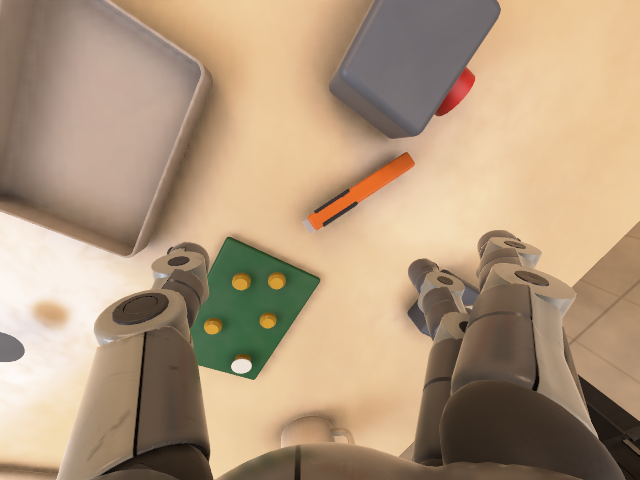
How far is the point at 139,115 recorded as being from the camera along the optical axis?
0.210 meters

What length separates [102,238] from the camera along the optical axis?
0.234m

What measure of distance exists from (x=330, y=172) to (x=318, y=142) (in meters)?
0.034

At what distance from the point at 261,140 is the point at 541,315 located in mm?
245

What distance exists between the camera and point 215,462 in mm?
417

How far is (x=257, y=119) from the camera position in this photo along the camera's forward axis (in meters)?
0.227

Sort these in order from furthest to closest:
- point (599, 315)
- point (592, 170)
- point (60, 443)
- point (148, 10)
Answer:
1. point (599, 315)
2. point (60, 443)
3. point (592, 170)
4. point (148, 10)

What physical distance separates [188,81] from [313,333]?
334 mm

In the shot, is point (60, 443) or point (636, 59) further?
point (60, 443)

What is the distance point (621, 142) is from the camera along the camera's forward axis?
296mm

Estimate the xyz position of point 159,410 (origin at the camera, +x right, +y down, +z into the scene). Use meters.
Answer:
(-0.041, 0.044, 0.058)

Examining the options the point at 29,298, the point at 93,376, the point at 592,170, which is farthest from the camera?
the point at 592,170

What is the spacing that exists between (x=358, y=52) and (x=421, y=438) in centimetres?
22.3

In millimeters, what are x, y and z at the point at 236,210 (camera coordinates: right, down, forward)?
(-95, -34, 257)

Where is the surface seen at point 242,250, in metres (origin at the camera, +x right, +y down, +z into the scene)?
(-0.092, 0.012, 0.267)

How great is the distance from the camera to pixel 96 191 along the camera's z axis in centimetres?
22.7

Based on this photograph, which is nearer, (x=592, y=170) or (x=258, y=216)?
(x=258, y=216)

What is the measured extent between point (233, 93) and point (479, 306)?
0.837 ft

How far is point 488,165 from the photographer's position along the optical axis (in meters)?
0.281

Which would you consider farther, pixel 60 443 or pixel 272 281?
pixel 60 443

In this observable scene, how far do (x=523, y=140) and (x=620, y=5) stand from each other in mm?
147

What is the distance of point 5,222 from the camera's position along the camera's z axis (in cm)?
22.8

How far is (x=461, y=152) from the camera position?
0.270m
